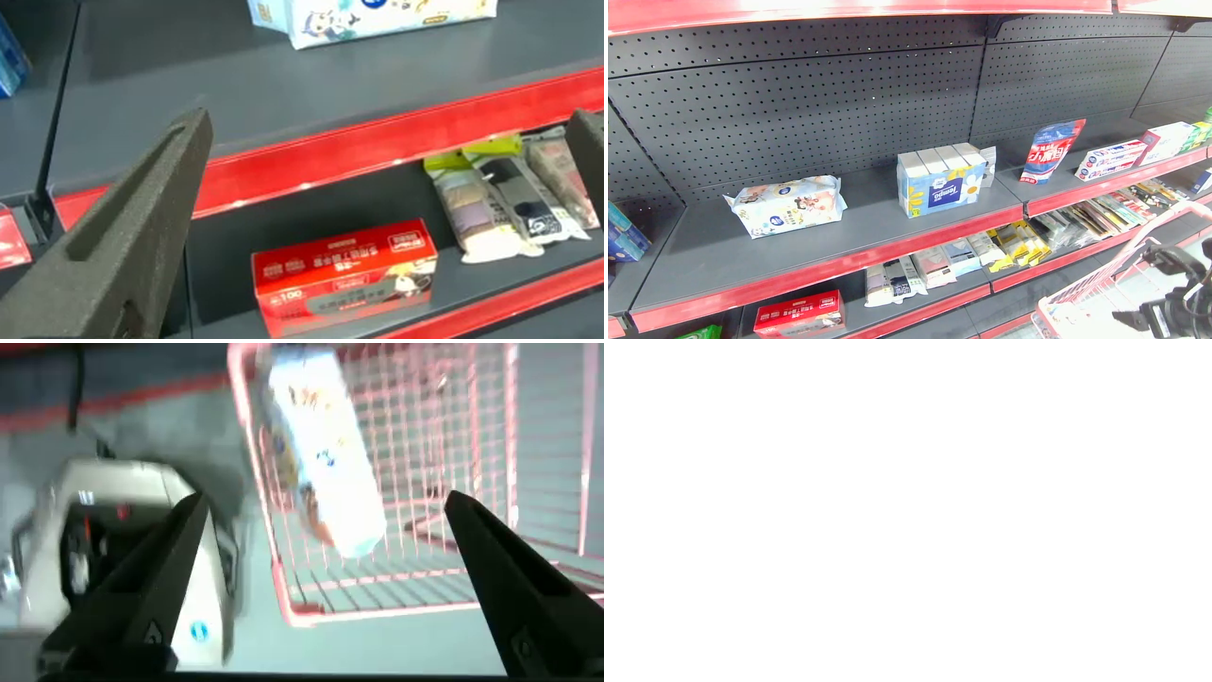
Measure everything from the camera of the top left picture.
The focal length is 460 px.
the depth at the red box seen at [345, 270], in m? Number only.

0.574

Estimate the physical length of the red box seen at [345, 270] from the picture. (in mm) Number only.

232

